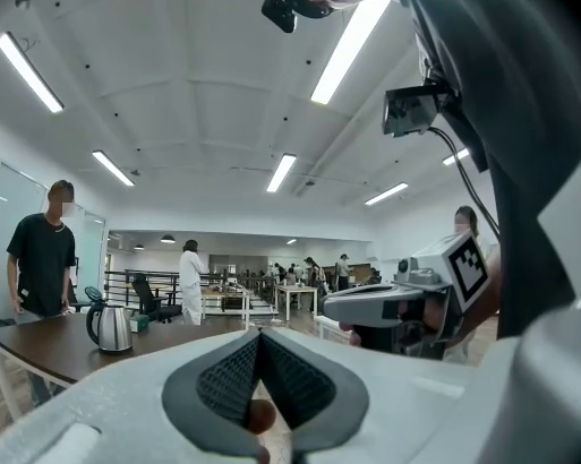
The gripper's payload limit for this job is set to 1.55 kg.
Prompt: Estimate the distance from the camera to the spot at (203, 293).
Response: approx. 267 centimeters

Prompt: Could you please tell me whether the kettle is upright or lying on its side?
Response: The kettle is standing upright.

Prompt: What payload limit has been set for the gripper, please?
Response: 1.55 kg

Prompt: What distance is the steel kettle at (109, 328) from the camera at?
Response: approx. 39 centimeters

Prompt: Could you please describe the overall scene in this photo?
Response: This is a large, bright indoor room with a white ceiling and long strip lights, seen from behind a dark gripper. A table with a metal kettle on it is on the left, near a standing person in a dark T-shirt. More people, tables and chairs can be seen further back, and another handheld device with a black-and-white square marker is on the right.

